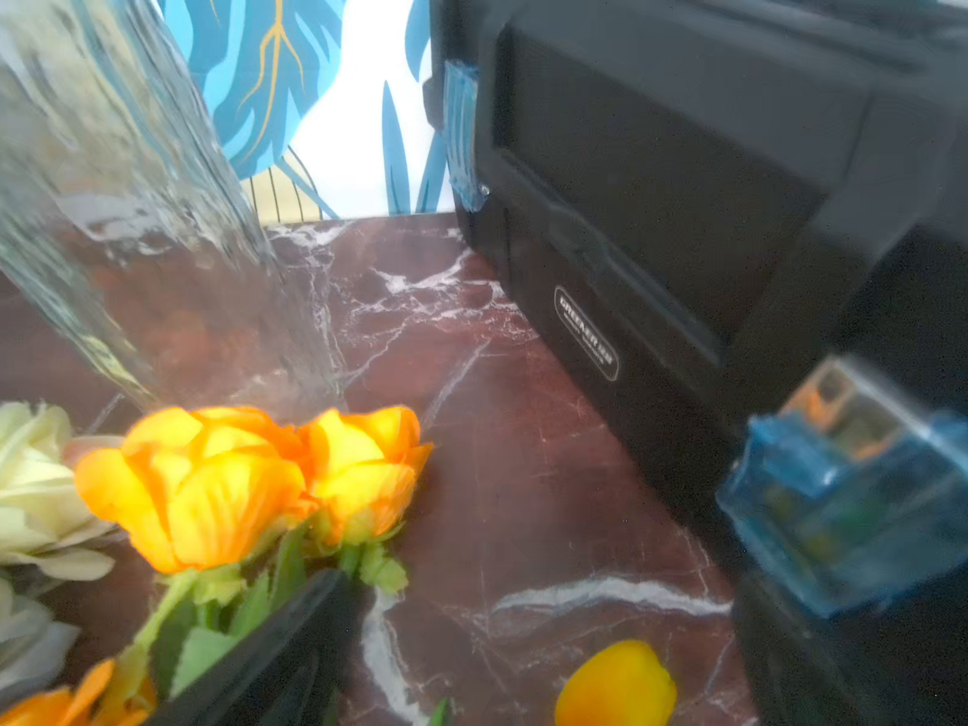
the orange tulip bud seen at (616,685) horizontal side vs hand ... right
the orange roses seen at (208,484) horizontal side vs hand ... left
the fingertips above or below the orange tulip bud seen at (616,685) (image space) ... above
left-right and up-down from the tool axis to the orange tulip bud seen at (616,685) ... 3 cm to the right, then 8 cm down
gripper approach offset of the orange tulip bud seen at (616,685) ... 2 cm
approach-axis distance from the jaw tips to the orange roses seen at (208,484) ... 5 cm
